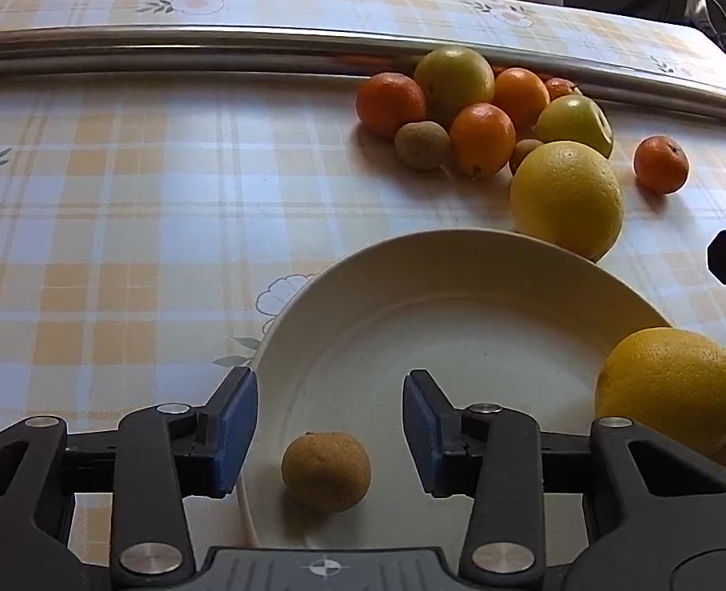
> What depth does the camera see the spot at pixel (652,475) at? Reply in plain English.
0.086m or so.
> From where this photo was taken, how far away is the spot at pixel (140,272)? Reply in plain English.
Around 0.237m.
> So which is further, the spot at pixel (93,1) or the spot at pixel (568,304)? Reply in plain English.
The spot at pixel (93,1) is further away.
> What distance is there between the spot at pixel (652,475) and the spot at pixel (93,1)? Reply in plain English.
Roughly 0.442m in a straight line.
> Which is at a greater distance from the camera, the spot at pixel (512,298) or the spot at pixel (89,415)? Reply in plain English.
The farther one is the spot at pixel (512,298).
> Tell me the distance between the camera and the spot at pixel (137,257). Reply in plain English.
Its depth is about 0.241m.
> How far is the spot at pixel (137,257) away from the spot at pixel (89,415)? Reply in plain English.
Roughly 0.075m in a straight line.
